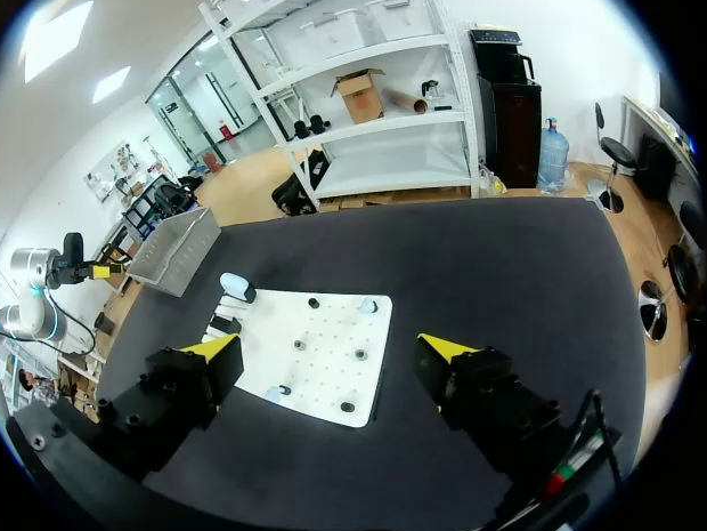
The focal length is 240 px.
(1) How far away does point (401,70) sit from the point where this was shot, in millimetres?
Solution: 1164 mm
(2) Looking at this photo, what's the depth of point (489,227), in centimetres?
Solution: 31.1 cm
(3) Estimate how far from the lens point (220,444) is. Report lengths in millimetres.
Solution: 222 mm
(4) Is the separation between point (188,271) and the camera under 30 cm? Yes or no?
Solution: no
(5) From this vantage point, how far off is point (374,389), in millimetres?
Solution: 230 mm
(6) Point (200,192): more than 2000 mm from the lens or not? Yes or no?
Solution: yes
